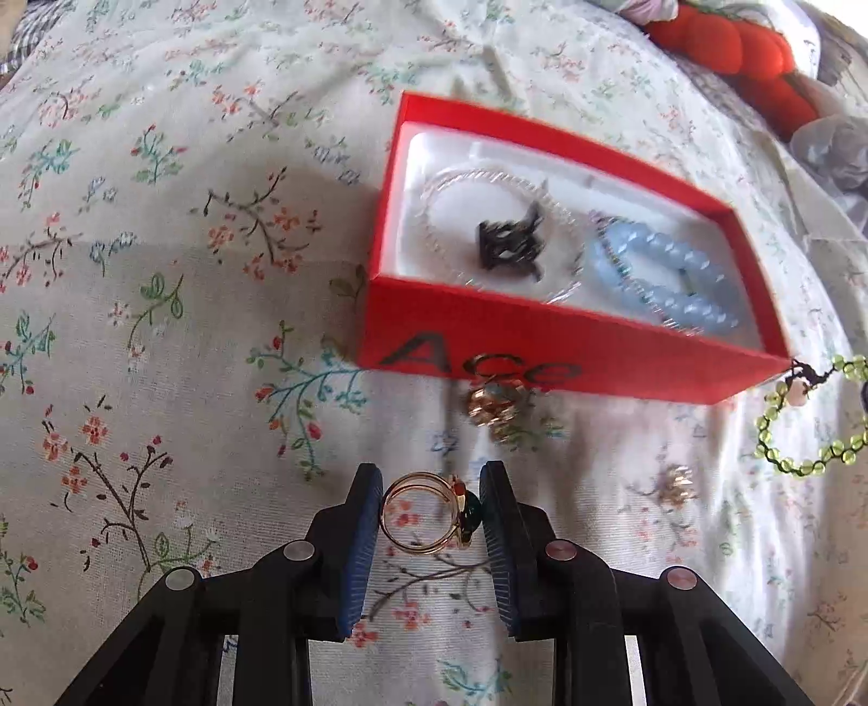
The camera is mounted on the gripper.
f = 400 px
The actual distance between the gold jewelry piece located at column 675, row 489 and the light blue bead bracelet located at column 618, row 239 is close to 112mm.
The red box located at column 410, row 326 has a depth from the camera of 111mm.
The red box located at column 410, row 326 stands 64mm high.
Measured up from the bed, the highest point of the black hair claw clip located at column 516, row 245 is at 49mm.
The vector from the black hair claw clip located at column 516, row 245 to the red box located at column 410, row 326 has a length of 43mm.
